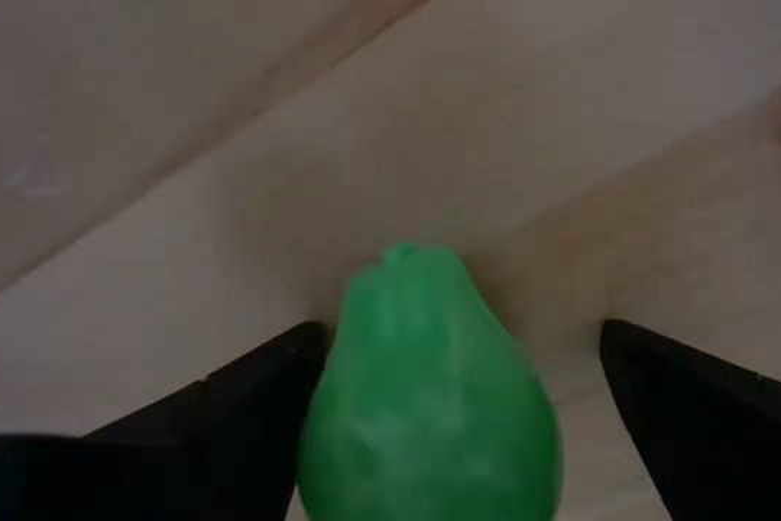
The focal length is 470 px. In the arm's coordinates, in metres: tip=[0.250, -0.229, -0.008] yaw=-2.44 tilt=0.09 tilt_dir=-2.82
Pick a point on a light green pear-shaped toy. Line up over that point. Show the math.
Light green pear-shaped toy: at (427, 398)
Going straight down, the gripper lands at: (466, 346)
Offset right in the picture ≈ -0.012 m
Offset up in the picture ≈ 0.011 m, ignoring height (the point only appears below the landing spot because of the viewpoint)
Picture right, in the arm's axes = (cos(yaw), sin(yaw)) = (cos(-2.44), sin(-2.44)) = (-0.764, -0.645)
Picture up, in the arm's axes = (-sin(yaw), cos(yaw)) = (0.645, -0.764)
Move = offset right · picture right + offset up · picture up = -0.012 · (-0.764, -0.645) + 0.011 · (0.645, -0.764) = (0.016, -0.001) m
Goal = tip + move = (0.250, -0.229) + (0.016, -0.001) = (0.266, -0.230) m
Length of the move = √(0.016² + (-0.001)²) = 0.016 m
Lined up before the move (within 0.02 m)? 0.016 < 0.02, so yes
